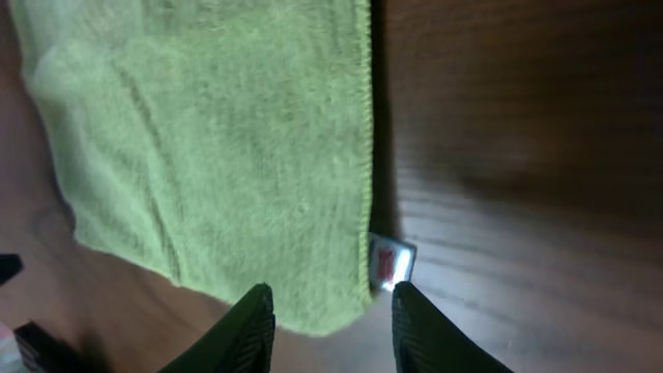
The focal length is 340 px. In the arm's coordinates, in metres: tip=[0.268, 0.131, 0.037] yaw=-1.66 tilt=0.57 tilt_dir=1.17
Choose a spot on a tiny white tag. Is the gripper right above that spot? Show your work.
Tiny white tag: at (391, 258)
Where the gripper would land: (395, 242)
Offset right in the picture ~ -0.001 m
Offset up in the picture ~ -0.007 m
Picture right, in the arm's axes = (cos(yaw), sin(yaw)) = (cos(-1.66), sin(-1.66)) = (-0.089, -0.996)
Picture up, in the arm's axes = (-sin(yaw), cos(yaw)) = (0.996, -0.089)
Move = offset right * picture right + offset up * picture up = -0.001 * (-0.089, -0.996) + (-0.007) * (0.996, -0.089) = (-0.007, 0.002) m
New position = tip + move = (0.268, 0.131) + (-0.007, 0.002) = (0.261, 0.133) m
Distance to move = sqrt((-0.007)**2 + 0.002**2) = 0.007 m
Lined up (within 0.02 m)? 0.007 < 0.02, so yes
